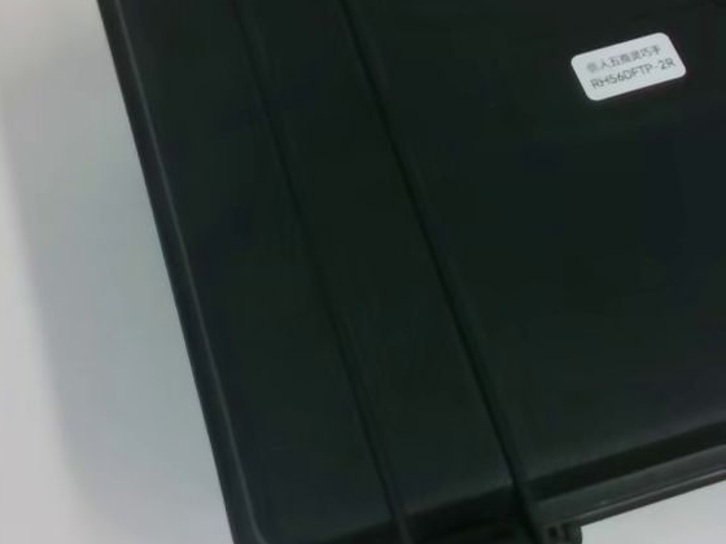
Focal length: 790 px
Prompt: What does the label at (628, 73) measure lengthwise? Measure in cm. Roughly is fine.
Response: approximately 3 centimeters

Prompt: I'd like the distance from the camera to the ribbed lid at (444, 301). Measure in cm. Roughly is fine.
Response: approximately 20 centimeters

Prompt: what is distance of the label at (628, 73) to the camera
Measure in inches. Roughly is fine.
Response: approximately 8 inches

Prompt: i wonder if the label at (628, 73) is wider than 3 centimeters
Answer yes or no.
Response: no

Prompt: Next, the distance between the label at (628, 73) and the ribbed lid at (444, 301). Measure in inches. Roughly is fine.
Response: approximately 3 inches

